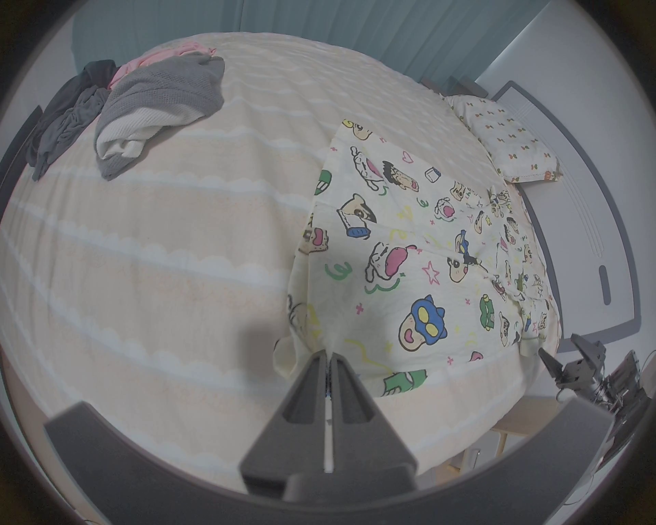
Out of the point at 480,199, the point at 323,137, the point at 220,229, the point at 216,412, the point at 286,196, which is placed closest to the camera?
the point at 216,412

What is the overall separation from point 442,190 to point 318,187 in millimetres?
221

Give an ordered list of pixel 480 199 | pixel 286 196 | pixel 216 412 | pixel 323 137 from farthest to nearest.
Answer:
pixel 480 199, pixel 323 137, pixel 286 196, pixel 216 412

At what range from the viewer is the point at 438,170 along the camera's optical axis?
27.0 cm

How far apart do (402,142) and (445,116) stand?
55.5 cm

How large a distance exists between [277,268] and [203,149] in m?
0.16

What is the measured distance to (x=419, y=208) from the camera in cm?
21.0

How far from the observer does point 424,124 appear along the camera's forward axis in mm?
344

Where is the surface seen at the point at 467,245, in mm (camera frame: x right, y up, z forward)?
(213, 27, 225)

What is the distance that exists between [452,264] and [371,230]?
0.350 ft

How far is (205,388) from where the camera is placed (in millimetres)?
90

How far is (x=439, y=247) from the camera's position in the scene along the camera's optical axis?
0.567 ft

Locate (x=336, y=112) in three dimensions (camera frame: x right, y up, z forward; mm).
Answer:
(15, 241, 232)

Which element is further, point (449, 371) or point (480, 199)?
point (480, 199)

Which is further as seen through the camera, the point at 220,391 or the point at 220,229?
the point at 220,229

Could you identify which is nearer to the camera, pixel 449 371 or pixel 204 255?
pixel 204 255

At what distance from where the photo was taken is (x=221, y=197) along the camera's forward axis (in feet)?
0.45

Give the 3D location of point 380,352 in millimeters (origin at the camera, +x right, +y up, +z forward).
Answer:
(38, -64, 115)

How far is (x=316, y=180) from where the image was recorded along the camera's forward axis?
17.1cm

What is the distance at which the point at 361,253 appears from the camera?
0.14 metres

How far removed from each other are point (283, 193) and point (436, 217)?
0.652ft

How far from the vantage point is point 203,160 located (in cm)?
14.4

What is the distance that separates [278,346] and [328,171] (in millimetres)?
169
